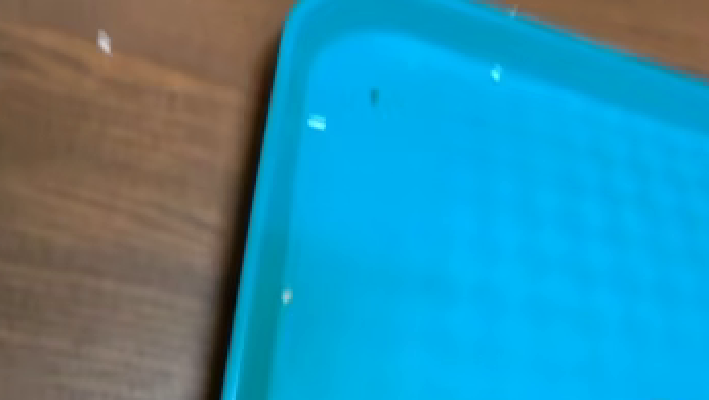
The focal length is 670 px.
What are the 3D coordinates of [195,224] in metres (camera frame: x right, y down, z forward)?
(-0.046, 0.007, 0.189)

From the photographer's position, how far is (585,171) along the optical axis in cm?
25.4

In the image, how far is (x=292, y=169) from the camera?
0.662 feet

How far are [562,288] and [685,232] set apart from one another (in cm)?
6.9

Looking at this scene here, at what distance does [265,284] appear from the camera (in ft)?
0.577

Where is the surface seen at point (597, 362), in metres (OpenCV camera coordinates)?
(0.076, 0.051, 0.214)

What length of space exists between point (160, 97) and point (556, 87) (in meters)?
0.156

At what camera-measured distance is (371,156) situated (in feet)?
0.720

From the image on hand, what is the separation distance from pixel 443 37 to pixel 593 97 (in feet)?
0.227

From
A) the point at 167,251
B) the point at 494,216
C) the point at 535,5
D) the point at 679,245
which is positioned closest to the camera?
the point at 167,251

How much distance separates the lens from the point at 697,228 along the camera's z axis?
263 millimetres

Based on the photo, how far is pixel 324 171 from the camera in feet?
0.688

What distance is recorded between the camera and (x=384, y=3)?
244mm

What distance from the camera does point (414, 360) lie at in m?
0.190

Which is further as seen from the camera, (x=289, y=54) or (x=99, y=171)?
(x=289, y=54)

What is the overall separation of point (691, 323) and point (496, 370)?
85 mm

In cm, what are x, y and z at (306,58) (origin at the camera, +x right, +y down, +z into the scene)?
(-1.6, -4.7, 22.3)

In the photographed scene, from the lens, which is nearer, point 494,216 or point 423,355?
point 423,355

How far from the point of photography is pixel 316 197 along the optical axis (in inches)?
8.02

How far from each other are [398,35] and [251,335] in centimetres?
13.4

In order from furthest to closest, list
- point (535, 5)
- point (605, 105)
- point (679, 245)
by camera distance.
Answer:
1. point (535, 5)
2. point (605, 105)
3. point (679, 245)

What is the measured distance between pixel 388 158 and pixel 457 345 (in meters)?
0.064

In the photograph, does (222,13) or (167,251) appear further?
(222,13)
